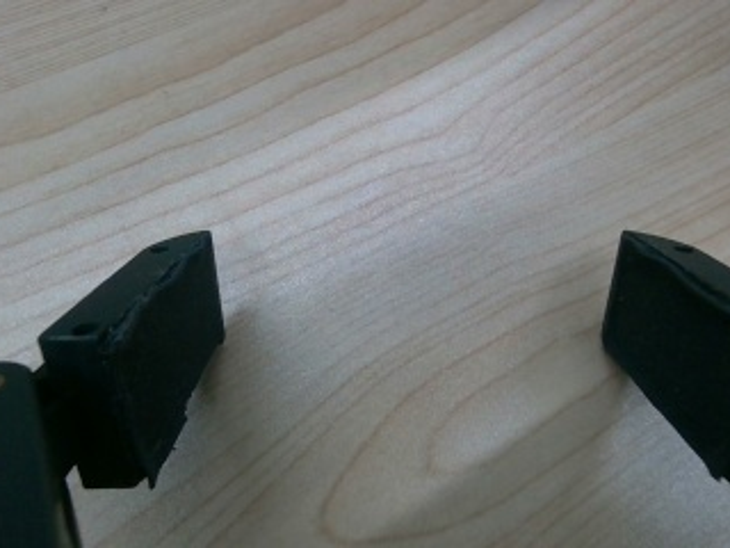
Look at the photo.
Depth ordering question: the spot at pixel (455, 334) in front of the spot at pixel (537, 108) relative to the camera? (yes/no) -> Yes
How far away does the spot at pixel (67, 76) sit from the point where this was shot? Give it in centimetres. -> 13.2 cm
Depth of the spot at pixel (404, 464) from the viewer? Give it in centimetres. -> 9.2 cm
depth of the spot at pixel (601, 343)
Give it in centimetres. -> 10.0 cm
